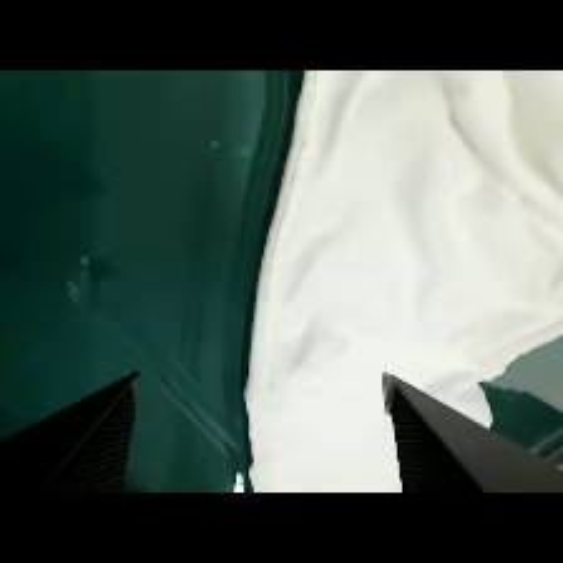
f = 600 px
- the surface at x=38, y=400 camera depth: 0.217 m
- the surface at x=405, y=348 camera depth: 0.371 m
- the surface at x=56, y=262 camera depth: 0.198 m
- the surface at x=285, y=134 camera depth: 0.238 m
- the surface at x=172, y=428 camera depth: 0.267 m
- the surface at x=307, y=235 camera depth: 0.271 m
